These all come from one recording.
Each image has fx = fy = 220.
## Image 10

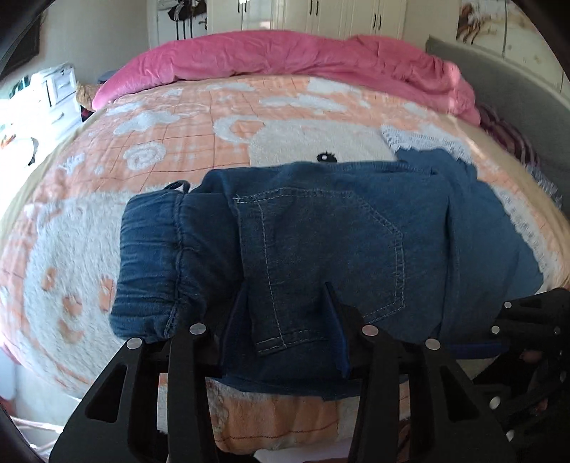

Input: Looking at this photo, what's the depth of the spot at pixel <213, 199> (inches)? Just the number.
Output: 4.5
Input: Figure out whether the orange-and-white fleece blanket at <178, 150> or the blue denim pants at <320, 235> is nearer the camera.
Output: blue denim pants
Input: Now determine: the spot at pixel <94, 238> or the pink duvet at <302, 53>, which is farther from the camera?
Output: pink duvet at <302, 53>
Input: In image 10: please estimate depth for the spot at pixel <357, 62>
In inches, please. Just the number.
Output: 23.8
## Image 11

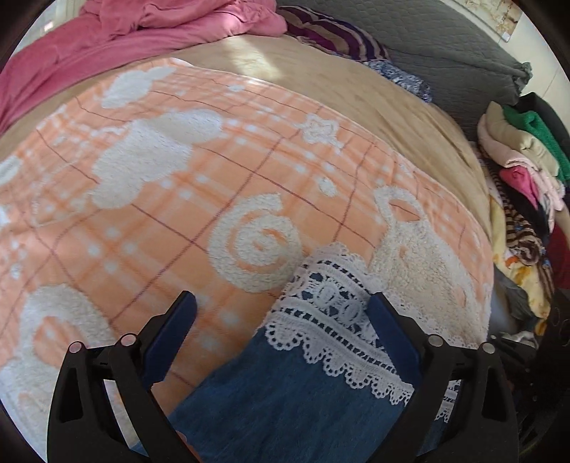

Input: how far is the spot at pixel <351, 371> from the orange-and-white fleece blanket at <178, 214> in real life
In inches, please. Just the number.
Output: 5.7
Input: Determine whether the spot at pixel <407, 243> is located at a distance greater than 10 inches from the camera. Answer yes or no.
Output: no
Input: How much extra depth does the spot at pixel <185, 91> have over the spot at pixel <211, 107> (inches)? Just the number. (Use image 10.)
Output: 3.8
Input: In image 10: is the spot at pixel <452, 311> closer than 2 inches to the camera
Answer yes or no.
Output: no
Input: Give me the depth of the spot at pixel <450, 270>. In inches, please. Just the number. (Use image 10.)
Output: 5.2
